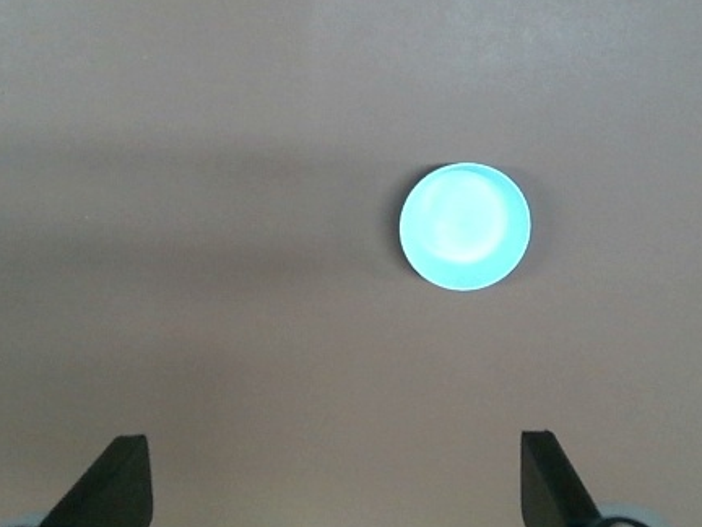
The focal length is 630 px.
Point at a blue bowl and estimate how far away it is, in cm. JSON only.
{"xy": [465, 223], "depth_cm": 60.7}
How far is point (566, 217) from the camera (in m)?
0.609
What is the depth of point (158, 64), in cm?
58.3
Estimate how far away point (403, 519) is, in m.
0.677
